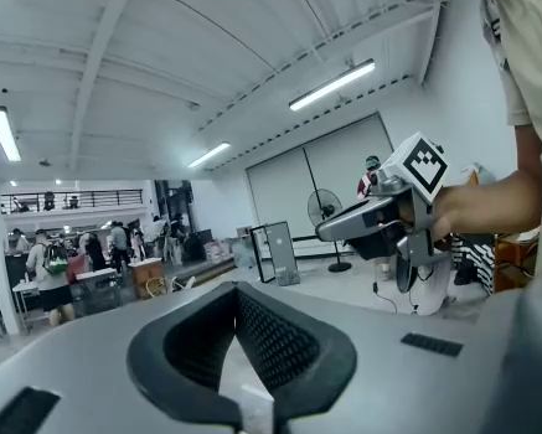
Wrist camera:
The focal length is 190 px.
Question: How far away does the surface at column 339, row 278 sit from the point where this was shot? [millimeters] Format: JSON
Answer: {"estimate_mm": 2968}

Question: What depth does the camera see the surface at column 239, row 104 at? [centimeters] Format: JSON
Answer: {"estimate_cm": 236.8}

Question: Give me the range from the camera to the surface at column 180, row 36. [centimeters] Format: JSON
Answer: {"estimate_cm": 104.8}

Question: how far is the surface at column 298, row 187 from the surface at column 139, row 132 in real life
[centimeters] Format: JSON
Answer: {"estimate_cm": 352.9}

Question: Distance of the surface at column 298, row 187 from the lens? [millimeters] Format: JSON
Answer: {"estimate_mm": 4476}

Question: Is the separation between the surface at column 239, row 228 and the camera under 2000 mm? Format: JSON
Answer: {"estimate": false}

